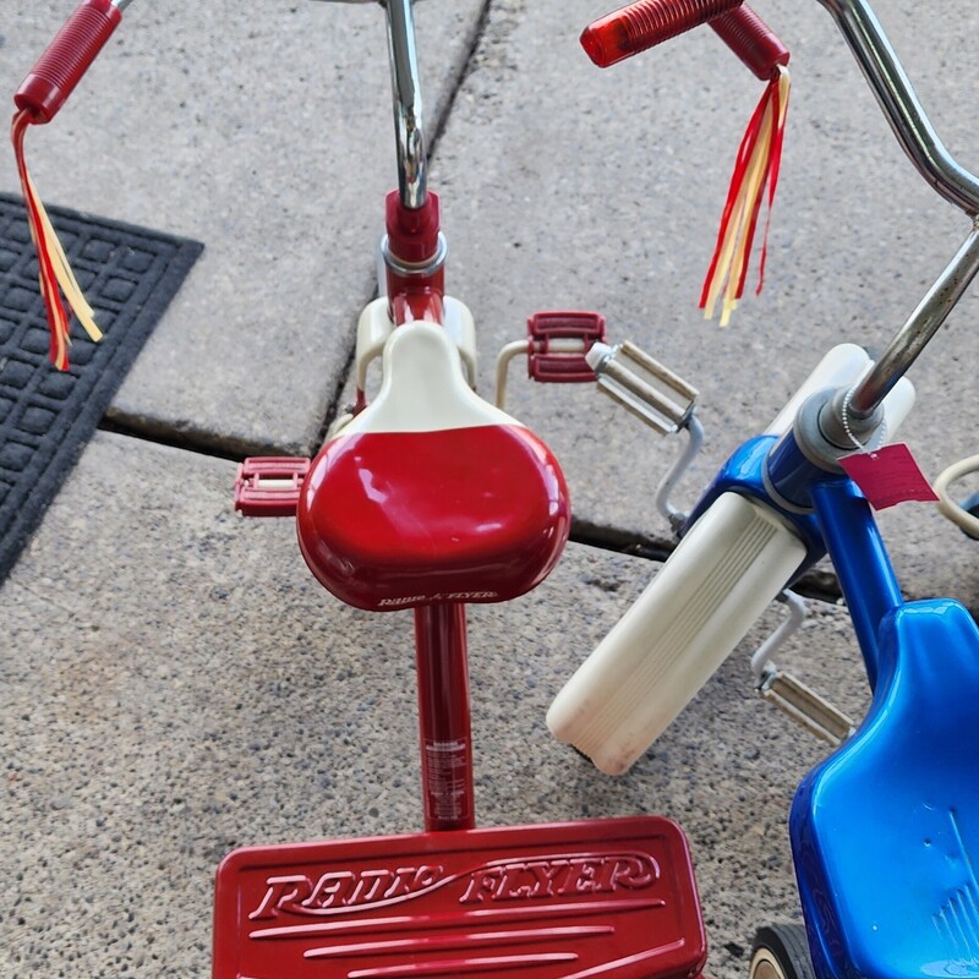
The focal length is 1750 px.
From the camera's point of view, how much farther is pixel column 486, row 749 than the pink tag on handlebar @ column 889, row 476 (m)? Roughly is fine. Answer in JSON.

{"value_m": 0.4}

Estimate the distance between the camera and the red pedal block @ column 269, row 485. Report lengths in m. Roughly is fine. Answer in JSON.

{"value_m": 1.5}

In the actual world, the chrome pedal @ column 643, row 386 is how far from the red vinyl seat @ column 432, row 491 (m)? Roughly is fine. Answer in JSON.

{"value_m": 0.3}

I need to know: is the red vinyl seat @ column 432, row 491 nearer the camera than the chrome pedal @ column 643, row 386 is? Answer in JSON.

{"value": true}

